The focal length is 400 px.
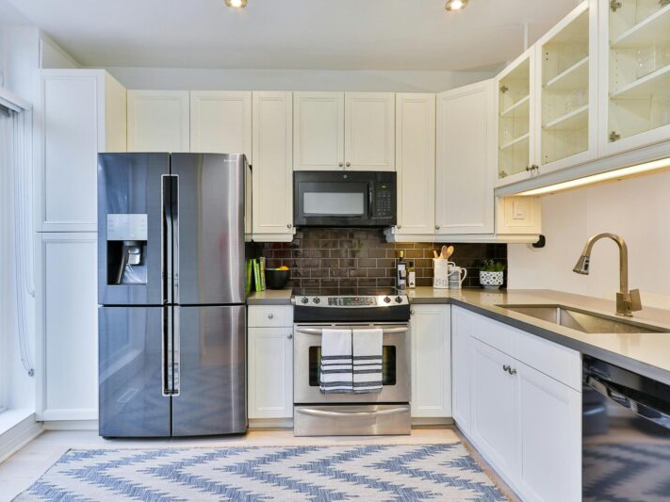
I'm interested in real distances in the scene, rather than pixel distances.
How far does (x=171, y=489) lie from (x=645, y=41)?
2.96m

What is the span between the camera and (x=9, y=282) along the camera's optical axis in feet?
8.38

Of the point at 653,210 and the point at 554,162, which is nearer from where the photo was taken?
the point at 554,162

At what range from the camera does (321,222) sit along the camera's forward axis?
2.90 metres

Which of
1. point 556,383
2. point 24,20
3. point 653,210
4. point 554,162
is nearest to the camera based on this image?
point 556,383

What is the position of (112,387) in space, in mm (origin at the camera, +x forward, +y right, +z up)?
(2441, -1379, -847)

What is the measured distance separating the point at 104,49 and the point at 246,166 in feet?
4.60

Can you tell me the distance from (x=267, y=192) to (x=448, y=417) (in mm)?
2019

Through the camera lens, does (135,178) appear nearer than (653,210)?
Yes

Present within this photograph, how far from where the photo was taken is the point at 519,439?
5.98ft

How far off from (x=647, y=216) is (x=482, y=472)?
2202 millimetres

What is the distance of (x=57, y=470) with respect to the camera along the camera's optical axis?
7.10 ft

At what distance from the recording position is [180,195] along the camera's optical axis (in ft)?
7.96

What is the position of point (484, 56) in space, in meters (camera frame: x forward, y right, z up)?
(3.01, 1.14, 1.47)

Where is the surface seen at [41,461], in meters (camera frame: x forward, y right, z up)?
(2.26, -1.69, -1.21)

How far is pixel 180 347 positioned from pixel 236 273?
57 cm

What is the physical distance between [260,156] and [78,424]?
7.23 feet

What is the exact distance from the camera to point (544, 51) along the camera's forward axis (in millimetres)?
2220

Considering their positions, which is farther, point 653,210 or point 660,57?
point 653,210

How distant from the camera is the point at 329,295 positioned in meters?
2.68

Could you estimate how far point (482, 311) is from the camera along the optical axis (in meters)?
2.19

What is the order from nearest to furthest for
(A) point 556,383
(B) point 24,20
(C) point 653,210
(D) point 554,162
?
(A) point 556,383 < (D) point 554,162 < (B) point 24,20 < (C) point 653,210

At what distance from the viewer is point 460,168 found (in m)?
2.86
